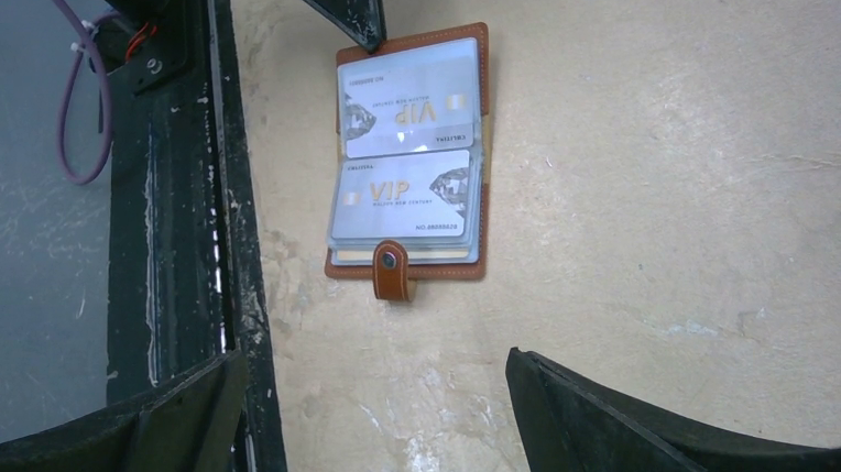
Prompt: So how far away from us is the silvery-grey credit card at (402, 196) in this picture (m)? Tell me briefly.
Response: Looks like 0.293 m.

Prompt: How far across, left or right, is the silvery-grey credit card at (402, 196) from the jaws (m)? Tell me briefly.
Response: About 0.016 m to the right.

